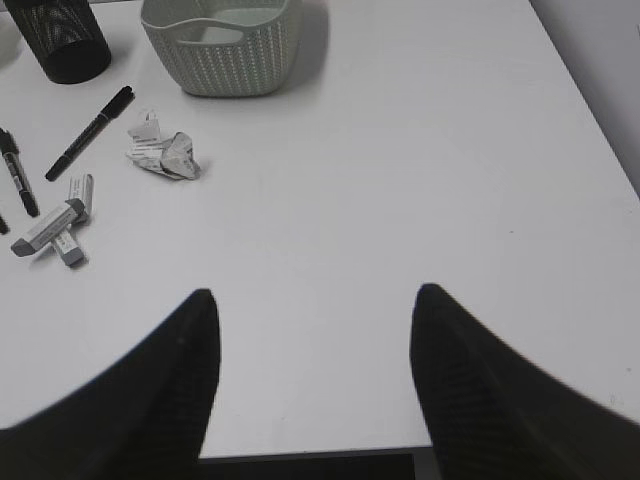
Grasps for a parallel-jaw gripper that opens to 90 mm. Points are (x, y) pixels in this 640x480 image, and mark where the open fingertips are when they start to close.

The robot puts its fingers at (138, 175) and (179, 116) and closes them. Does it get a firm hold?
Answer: No

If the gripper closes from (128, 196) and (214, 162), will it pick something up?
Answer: No

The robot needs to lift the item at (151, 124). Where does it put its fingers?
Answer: [[116, 158], [200, 130]]

